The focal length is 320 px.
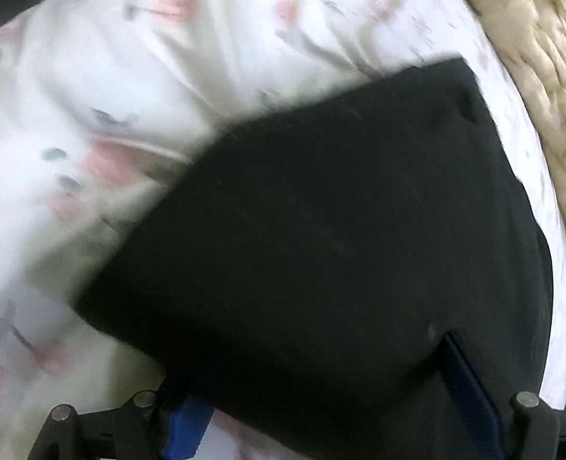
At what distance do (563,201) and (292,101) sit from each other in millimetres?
923

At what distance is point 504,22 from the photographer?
0.45m

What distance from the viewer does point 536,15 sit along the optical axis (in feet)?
1.38

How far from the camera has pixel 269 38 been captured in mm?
123

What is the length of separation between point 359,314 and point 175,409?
0.214 feet

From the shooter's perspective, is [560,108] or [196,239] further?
[560,108]

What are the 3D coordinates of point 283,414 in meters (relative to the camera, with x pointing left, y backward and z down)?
(0.002, -0.095, 0.062)

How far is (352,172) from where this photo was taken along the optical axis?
4.63 inches

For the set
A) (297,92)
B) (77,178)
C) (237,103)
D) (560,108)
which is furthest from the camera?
(560,108)

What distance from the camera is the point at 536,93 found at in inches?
21.66

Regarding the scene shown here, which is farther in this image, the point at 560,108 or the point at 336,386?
the point at 560,108

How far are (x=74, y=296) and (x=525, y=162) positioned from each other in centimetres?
60.5

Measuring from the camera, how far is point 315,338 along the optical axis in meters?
0.10

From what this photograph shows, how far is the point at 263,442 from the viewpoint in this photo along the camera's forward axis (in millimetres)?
111

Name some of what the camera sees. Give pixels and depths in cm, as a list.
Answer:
- crumpled beige blanket [552, 72]: 52.4 cm
- black pants [323, 228]: 10.7 cm

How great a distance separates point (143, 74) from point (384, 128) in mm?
99

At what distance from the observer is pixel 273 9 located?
0.402ft

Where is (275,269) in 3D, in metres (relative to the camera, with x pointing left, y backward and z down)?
(0.002, -0.097, 0.012)
